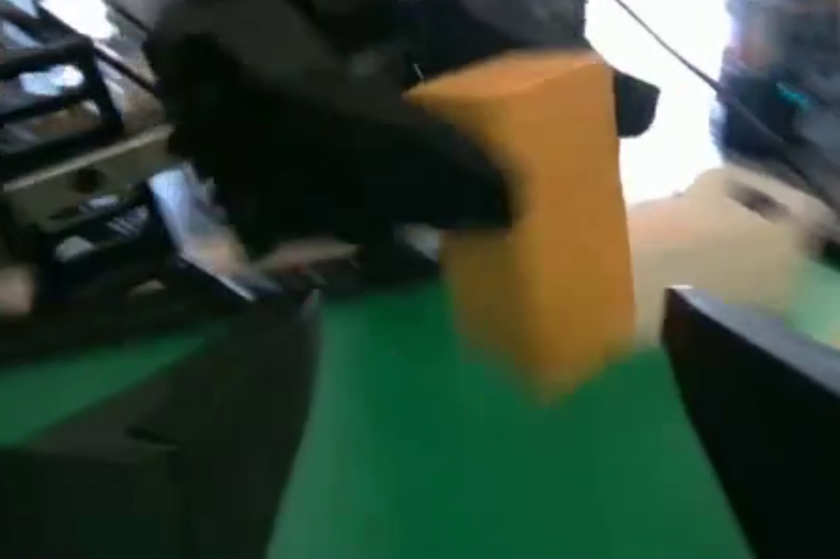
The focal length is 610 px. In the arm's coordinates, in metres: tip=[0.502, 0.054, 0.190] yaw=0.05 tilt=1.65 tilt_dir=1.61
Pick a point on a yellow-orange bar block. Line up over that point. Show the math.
Yellow-orange bar block: pixel (539, 276)
Where the gripper would land: (509, 319)
Offset right in the picture ≈ 0.005 m
Offset up in the picture ≈ 0.001 m
Picture right, in the arm's axes = (cos(yaw), sin(yaw)) = (cos(0.05), sin(0.05)) = (0.999, 0.050)
Picture up, in the arm's axes = (-sin(yaw), cos(yaw)) = (-0.050, 0.999)
Move = offset right * picture right + offset up * picture up = 0.005 * (0.999, 0.050) + 0.001 * (-0.050, 0.999) = (0.005, 0.001) m
New position = tip + move = (0.502, 0.054) + (0.005, 0.001) = (0.507, 0.055) m
Length of the move = sqrt(0.005^2 + 0.001^2) = 0.005 m
Lined up to begin with (within 0.02 m)? 0.005 < 0.02, so yes
